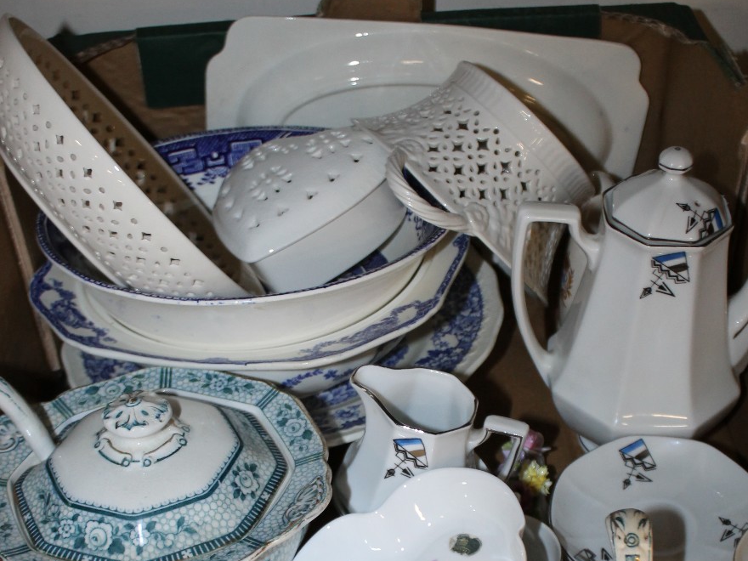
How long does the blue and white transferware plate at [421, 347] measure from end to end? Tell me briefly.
Estimated 256mm.
